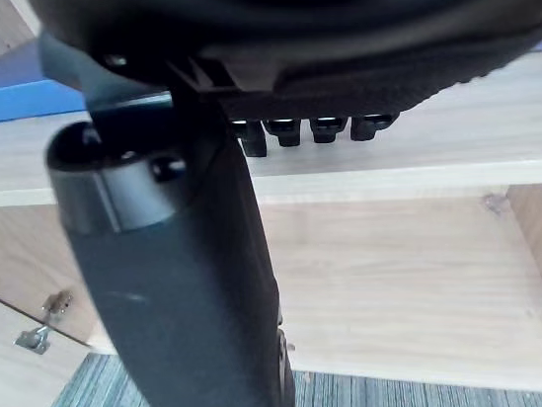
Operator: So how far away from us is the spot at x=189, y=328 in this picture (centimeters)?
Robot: 5.7
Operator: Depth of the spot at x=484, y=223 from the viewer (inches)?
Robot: 18.9
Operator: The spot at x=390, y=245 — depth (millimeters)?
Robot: 510
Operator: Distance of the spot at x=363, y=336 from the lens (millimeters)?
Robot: 454
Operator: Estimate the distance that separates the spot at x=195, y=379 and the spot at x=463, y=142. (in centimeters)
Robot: 16.1
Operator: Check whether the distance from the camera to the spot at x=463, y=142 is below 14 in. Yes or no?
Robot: yes
